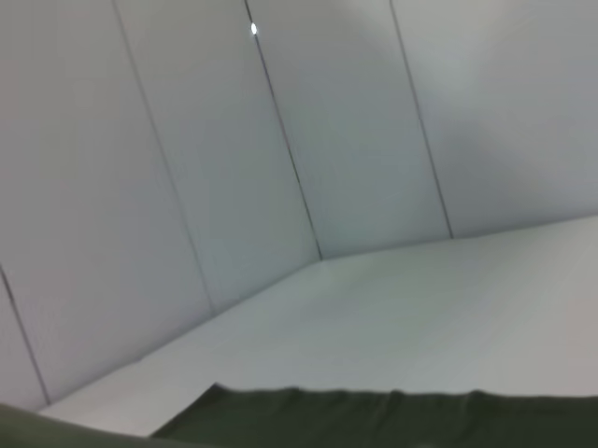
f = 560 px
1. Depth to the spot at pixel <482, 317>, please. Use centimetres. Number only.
71.3
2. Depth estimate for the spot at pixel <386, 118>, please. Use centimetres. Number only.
128.1
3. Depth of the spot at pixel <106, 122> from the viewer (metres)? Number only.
1.117
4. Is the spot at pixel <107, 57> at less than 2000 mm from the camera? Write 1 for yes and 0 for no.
1
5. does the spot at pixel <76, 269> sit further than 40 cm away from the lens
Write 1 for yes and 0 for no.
1
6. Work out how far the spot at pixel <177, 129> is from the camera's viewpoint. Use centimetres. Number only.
124.6
